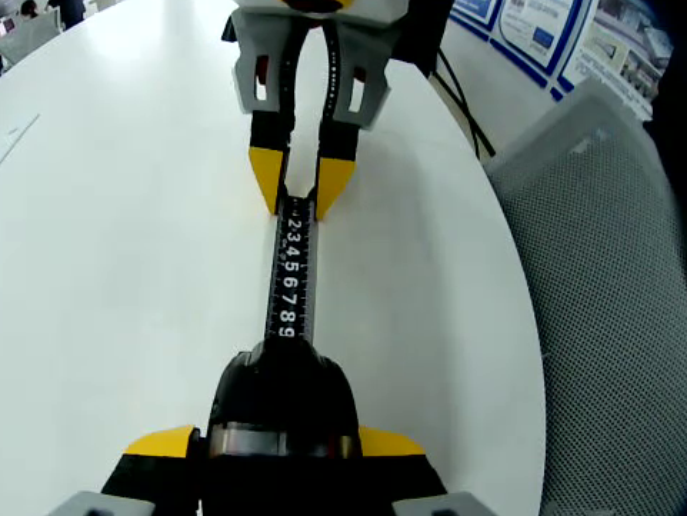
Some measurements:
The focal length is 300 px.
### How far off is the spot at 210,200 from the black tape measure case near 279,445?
173 millimetres or so.

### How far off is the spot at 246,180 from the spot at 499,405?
235 millimetres or so.

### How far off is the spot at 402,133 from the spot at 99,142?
301 millimetres or so.

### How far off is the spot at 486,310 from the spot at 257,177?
178 millimetres or so.

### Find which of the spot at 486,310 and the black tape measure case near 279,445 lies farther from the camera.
Probably the spot at 486,310.

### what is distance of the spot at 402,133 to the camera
Looks like 292 millimetres.

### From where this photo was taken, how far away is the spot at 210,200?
It's roughly 191 millimetres from the lens.

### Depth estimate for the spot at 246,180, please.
The depth is 208 millimetres.

